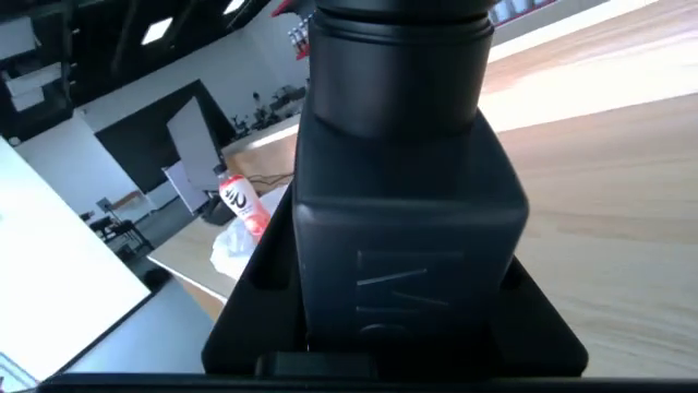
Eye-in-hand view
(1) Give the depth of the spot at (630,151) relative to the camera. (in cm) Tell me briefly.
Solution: The camera is 43.2 centimeters from the spot at (630,151).
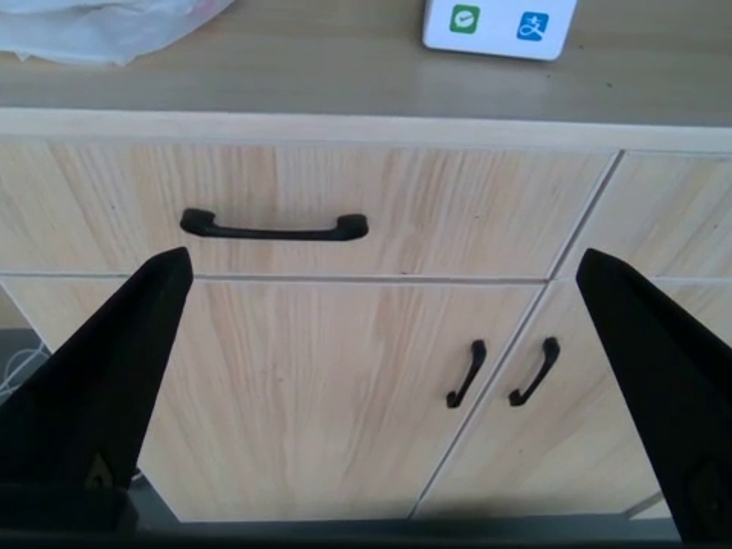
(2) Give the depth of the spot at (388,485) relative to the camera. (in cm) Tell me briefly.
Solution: The camera is 79.7 centimeters from the spot at (388,485).
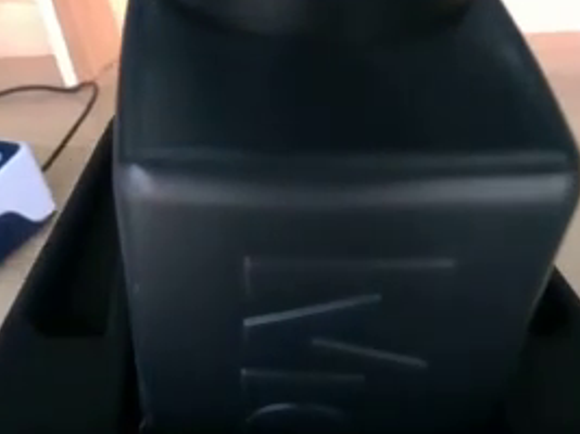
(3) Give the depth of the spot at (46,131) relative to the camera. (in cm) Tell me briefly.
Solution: The camera is 69.3 centimeters from the spot at (46,131).
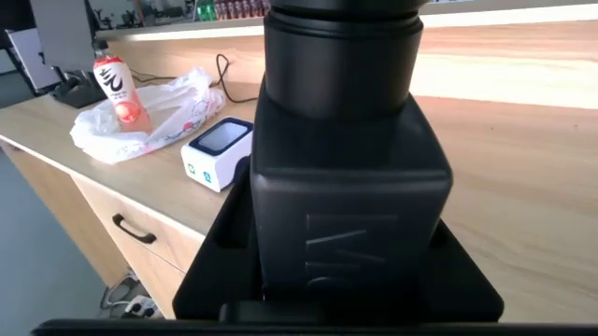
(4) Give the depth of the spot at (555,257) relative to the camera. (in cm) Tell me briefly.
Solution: The camera is 29.9 centimeters from the spot at (555,257).
